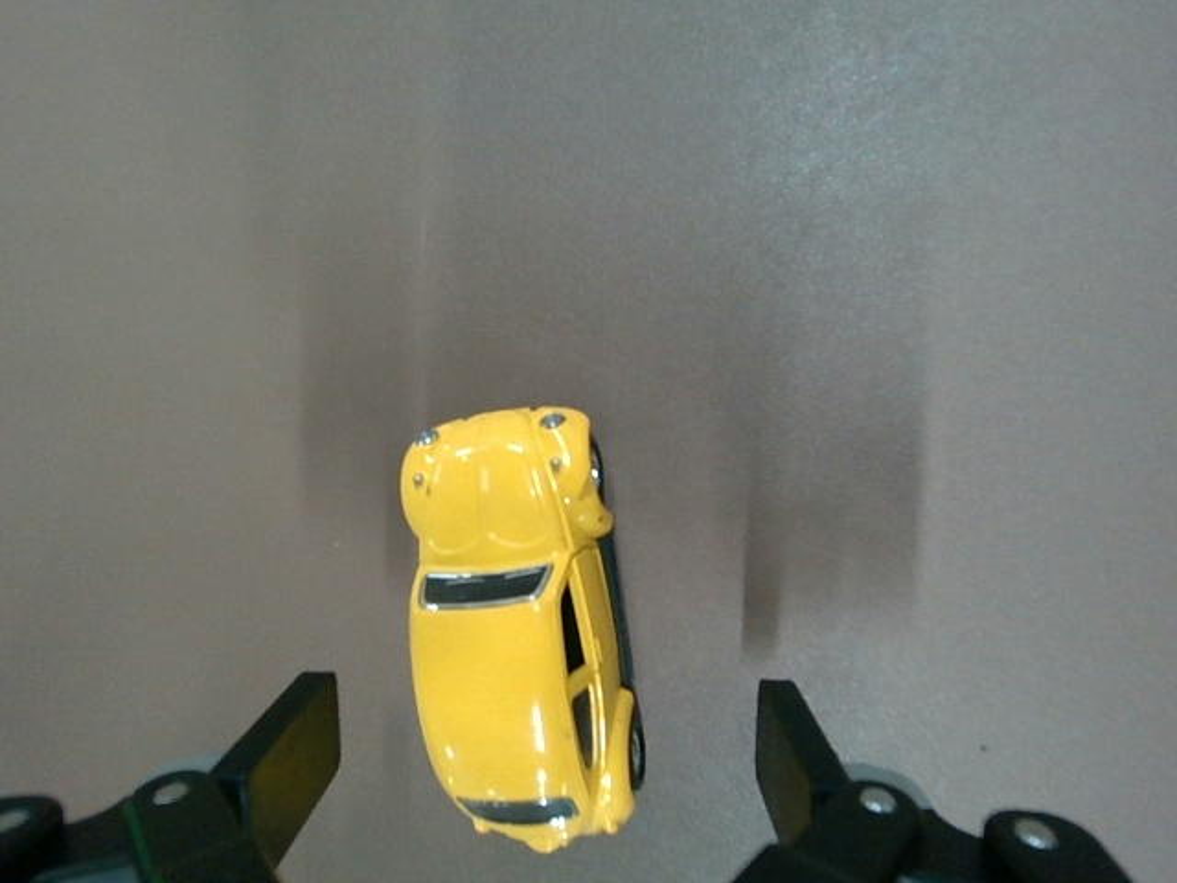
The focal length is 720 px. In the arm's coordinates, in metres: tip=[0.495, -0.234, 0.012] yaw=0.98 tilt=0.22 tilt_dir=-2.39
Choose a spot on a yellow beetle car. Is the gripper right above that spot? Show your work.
Yellow beetle car: pixel (517, 644)
Where the gripper would land: (549, 719)
Offset right in the image ≈ -0.001 m
Offset up in the image ≈ 0.022 m
Image right, in the arm's axes = (cos(yaw), sin(yaw)) = (cos(0.98), sin(0.98)) = (0.557, 0.830)
Image up, in the arm's axes = (-sin(yaw), cos(yaw)) = (-0.830, 0.557)
Move = offset right × image right + offset up × image up = -0.001 × (0.557, 0.830) + 0.022 × (-0.830, 0.557) = (-0.019, 0.011) m
Target = tip + move = (0.495, -0.234) + (-0.019, 0.011) = (0.476, -0.223) m
Distance to move = √((-0.019)² + 0.011²) = 0.022 m
Lined up (within 0.02 m)? 0.022 ≥ 0.02, so no
